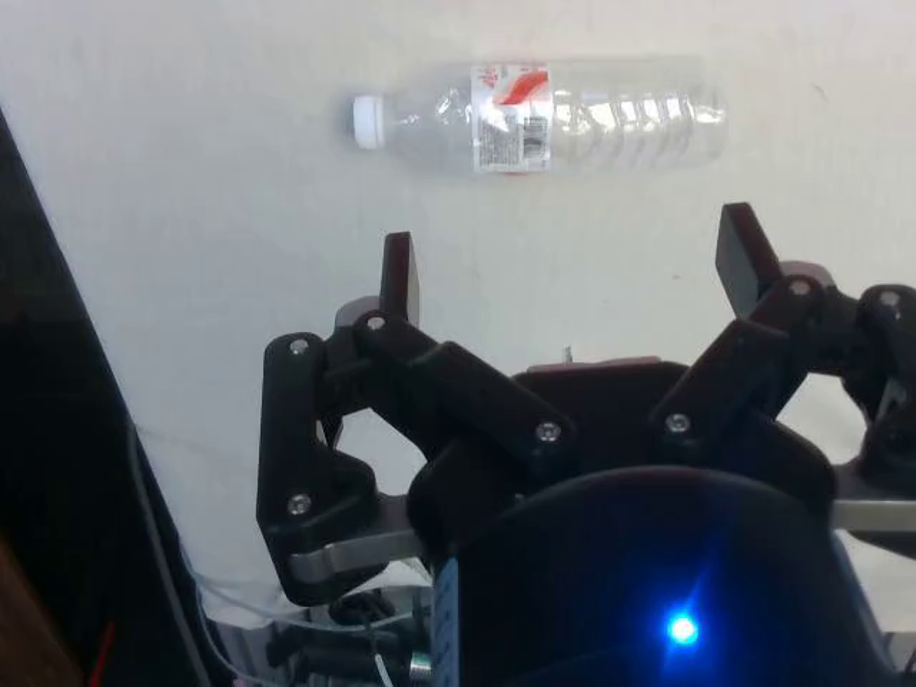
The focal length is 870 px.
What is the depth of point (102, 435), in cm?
140.8
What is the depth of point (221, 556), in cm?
86.8
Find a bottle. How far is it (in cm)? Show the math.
Location: (507, 118)
Endpoints: (353, 122), (724, 112)
Apparent span = sqrt((724 - 353)^2 + (122 - 112)^2) = 371 px
Actual span: about 24.0 cm
Distance from the camera = focal length * actual span / apparent span = 870 * 24.0 / 371 = 56.3 cm
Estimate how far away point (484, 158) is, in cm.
53.0
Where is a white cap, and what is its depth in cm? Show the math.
Location: (367, 106)
Endpoints: (367, 95), (369, 149)
Apparent span = sqrt((369 - 367)^2 + (149 - 95)^2) = 54 px
Actual span: about 3.2 cm
Distance from the camera = focal length * actual span / apparent span = 870 * 3.2 / 54 = 51.6 cm
